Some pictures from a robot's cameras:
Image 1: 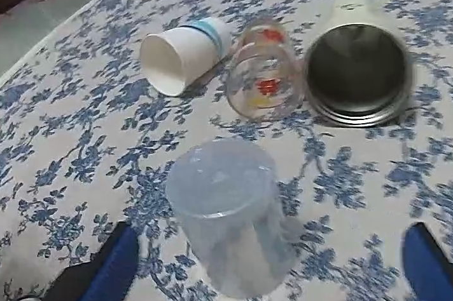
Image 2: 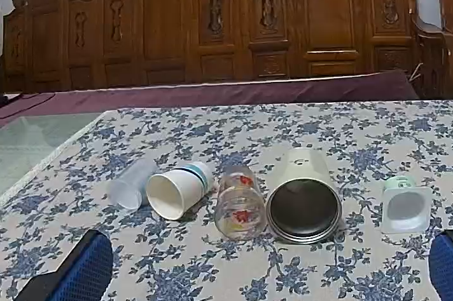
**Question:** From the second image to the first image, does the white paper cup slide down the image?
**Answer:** no

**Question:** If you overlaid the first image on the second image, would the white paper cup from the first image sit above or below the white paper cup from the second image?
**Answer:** above

